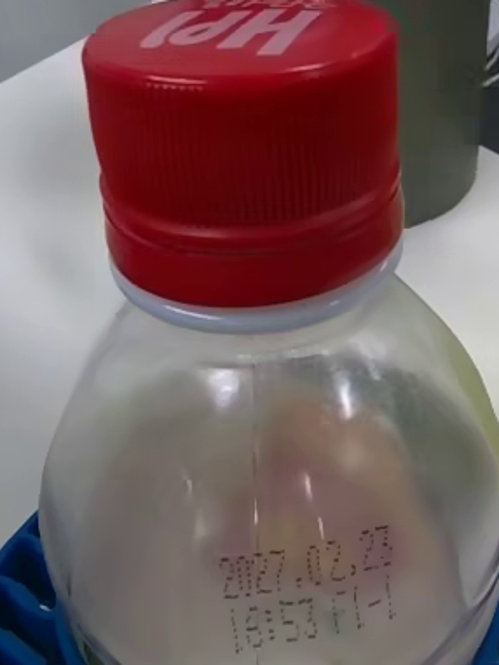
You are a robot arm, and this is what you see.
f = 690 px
Next, the distance between the spot at pixel <498, 75> and the spot at pixel <89, 229>.
A. 79.5 centimetres
B. 56.1 centimetres
C. 159.6 centimetres
D. 112.7 centimetres
C.
Next, the distance between the spot at pixel <60, 329> and the spot at pixel <414, 257>.
A. 30.7 centimetres
B. 67.4 centimetres
A.
Next, the distance between the spot at pixel <405, 77> and the spot at pixel <9, 349>.
A. 151.0 centimetres
B. 39.5 centimetres
C. 77.2 centimetres
D. 20.2 centimetres
B.
In terms of distance from the camera, by what margin does the spot at pixel <498, 75> exceed the spot at pixel <414, 257>?
A. 131.4 centimetres
B. 42.3 centimetres
C. 74.6 centimetres
A.
the depth at the spot at pixel <405, 77>?
A. 44.3 centimetres
B. 21.6 centimetres
A.
How far back from the spot at pixel <9, 349> is the spot at pixel <23, 245> along the optical axis?
A. 14.0 centimetres
B. 9.2 centimetres
B.
What's the distance to the spot at pixel <89, 229> from the camera position?
A. 293.0 centimetres
B. 141.2 centimetres
C. 68.1 centimetres
C.
